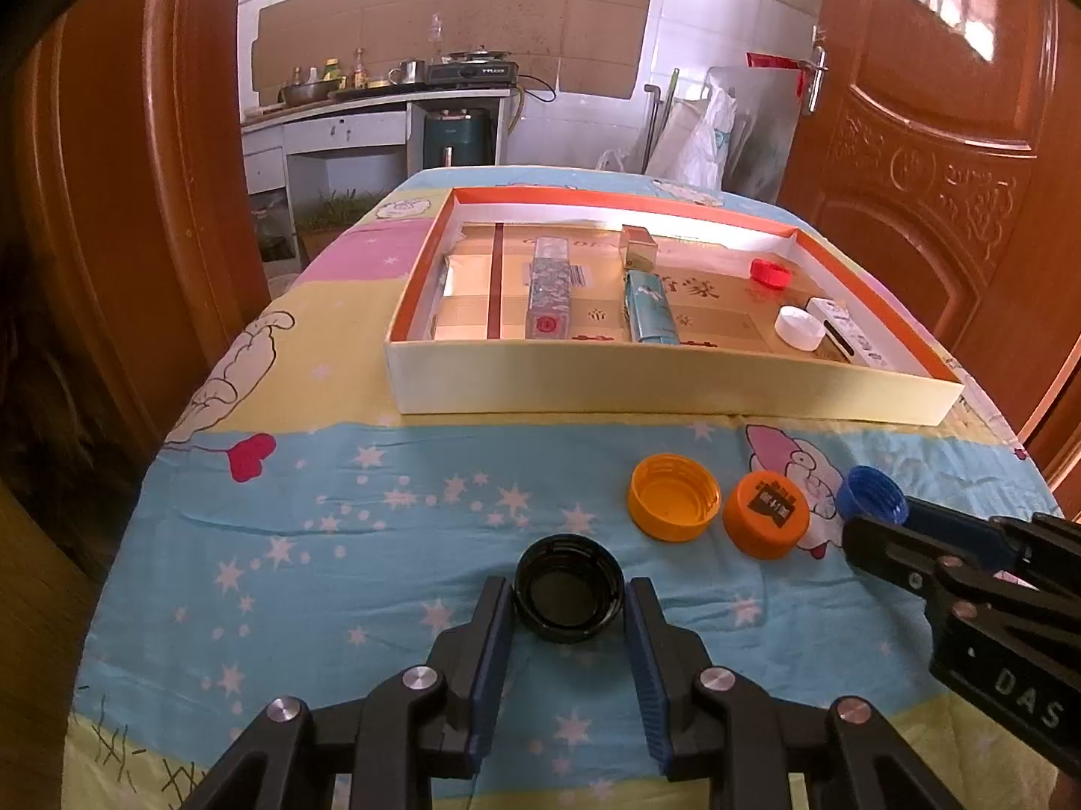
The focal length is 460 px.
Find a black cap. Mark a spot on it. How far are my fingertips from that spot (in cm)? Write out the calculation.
Where the fingertips would meet: at (570, 593), depth ≈ 13.1 cm
Black cap: at (570, 587), depth ≈ 12.4 cm
Ahead = object depth - fingertip depth = 12.4 - 13.1 = -0.7 cm
Right of the fingertips ≈ 0.0 cm
Down from the fingertips ≈ -0.3 cm
Distance = sqrt(ahead^2 + right^2 + down^2) = sqrt((-0.7)^2 + 0.0^2 + (-0.3)^2) = 0.8 cm
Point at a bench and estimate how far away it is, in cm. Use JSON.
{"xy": [291, 519], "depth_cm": 13.1}
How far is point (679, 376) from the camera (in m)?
0.171
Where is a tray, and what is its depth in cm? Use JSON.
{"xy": [651, 393], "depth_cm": 17.7}
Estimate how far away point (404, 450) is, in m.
0.157
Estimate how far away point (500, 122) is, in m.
1.219
